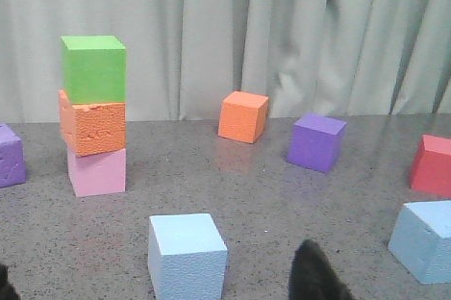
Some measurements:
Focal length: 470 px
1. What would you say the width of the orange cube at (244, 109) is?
7.3 cm.
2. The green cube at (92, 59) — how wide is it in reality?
6.7 cm.
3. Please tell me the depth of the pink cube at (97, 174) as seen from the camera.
57.0 cm.
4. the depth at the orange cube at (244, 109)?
72.6 cm.
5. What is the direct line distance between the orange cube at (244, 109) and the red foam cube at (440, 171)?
27.9 cm.
